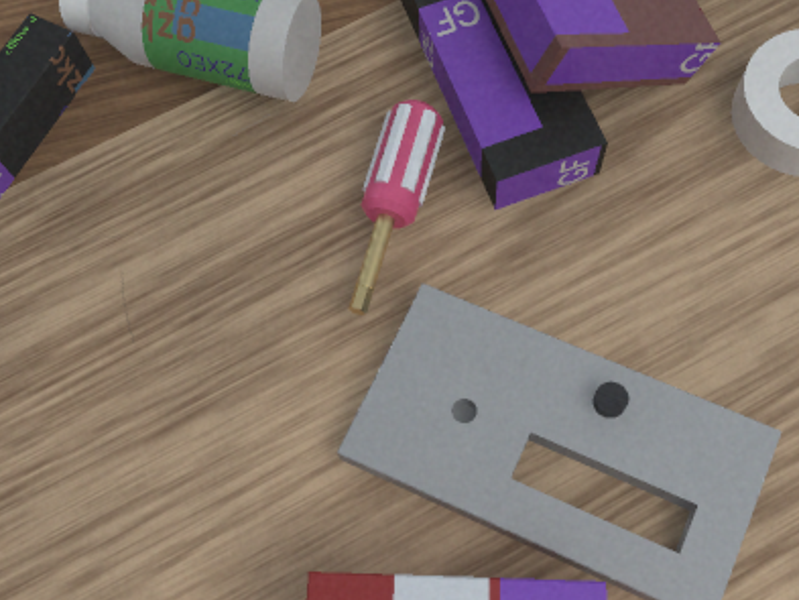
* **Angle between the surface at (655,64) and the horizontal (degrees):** 90
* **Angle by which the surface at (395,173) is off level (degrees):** 7
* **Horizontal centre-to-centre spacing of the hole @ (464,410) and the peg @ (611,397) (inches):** 2.1
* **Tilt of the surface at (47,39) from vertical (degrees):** 90
